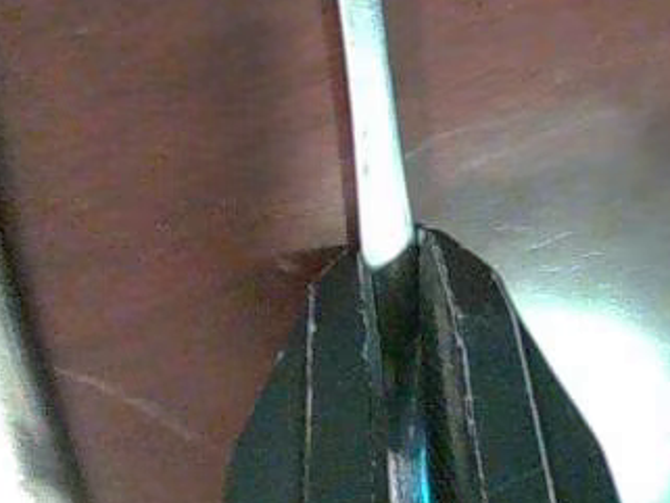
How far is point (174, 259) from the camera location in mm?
107

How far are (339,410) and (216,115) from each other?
46mm

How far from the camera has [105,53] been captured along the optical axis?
10.7 cm

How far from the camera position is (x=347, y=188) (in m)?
0.107

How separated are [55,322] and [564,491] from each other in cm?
6.4

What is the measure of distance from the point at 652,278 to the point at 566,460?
4.7 centimetres

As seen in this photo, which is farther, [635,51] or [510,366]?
[635,51]

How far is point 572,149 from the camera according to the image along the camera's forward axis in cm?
11.0

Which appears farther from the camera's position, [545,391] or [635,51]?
[635,51]

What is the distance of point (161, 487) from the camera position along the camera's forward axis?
0.102 metres

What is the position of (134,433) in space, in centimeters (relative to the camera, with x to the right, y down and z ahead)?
(-2.4, 2.1, 10.4)

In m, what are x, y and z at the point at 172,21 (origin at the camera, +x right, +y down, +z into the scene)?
(-0.021, -0.029, 0.106)

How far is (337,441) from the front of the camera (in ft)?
0.247

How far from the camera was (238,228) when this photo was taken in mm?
107

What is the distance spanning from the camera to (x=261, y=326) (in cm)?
10.7

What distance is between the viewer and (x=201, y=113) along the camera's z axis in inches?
4.21

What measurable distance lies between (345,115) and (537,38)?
0.090ft

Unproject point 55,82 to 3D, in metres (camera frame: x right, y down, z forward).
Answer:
(-0.036, -0.022, 0.106)

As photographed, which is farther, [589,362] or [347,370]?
[589,362]

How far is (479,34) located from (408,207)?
0.081 ft

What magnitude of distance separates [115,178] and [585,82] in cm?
6.2
